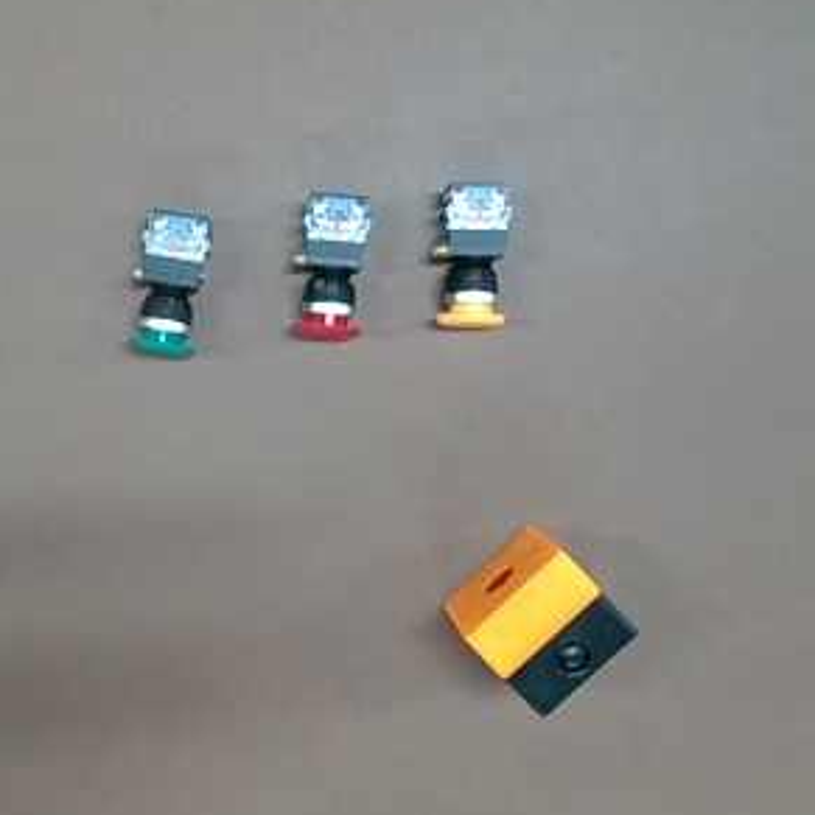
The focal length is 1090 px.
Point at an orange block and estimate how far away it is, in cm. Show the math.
Location: (533, 589)
Edge pixels: (470, 645), (570, 555)
Size in pixels = sqrt((570 - 470)^2 + (645 - 555)^2) = 135 px
Real size: about 7.2 cm
Depth = focal length * real size / size in pixels = 1090 * 7.2 / 135 = 58.1 cm
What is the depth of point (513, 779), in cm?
68.0
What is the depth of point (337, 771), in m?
0.679
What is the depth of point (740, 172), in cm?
61.7
